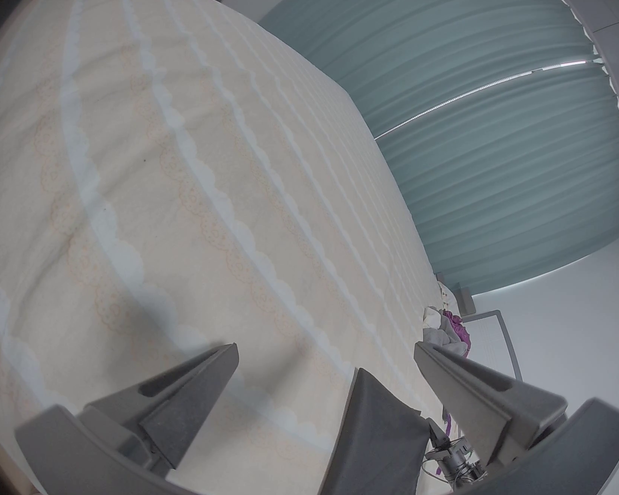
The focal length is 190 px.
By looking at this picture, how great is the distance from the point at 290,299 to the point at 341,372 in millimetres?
98

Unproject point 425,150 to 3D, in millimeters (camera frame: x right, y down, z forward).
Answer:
(846, -731, 1197)

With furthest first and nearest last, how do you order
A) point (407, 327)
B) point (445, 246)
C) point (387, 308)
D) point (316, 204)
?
point (445, 246), point (407, 327), point (387, 308), point (316, 204)

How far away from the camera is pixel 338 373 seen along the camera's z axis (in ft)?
0.563

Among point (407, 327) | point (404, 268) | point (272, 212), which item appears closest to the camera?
point (272, 212)

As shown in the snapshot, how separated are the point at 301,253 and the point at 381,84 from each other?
5.270ft

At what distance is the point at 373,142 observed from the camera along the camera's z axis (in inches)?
39.86

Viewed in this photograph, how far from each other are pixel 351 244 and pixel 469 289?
1967mm

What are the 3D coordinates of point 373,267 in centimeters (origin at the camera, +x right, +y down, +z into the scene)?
(11.3, 3.5, 32.8)

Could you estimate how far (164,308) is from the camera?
0.089 m

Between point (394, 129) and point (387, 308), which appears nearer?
point (387, 308)

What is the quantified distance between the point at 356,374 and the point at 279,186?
22.4 cm

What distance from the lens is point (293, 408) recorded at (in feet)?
0.397

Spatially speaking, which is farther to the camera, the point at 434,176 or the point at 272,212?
the point at 434,176

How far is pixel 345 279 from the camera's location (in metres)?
0.241

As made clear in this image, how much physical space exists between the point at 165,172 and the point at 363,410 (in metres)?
0.266

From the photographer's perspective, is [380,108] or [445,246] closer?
[380,108]

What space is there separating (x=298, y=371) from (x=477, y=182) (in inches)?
66.79

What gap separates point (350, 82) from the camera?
3.917 feet

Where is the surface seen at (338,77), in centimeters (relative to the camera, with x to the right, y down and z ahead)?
(19.3, -132.9, 120.7)

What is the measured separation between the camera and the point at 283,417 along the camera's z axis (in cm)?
11.1

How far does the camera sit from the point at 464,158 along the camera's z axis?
42.64 inches

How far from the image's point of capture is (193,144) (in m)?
0.131
